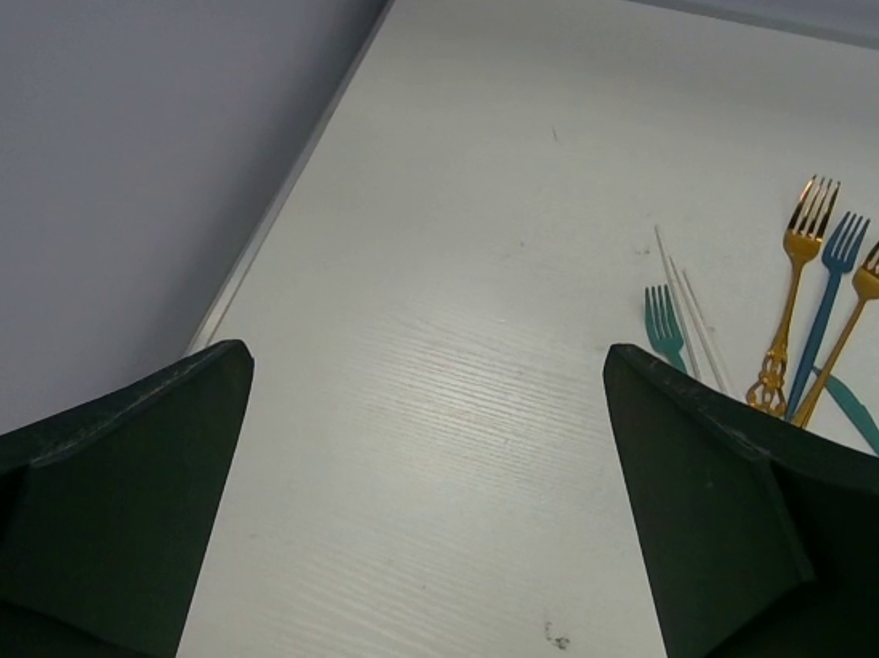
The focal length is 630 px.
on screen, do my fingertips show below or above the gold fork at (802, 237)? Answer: below
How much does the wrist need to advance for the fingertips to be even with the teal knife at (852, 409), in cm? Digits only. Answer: 11.7
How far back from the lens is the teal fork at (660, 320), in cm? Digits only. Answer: 44.8
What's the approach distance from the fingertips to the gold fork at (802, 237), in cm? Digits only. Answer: 24.8
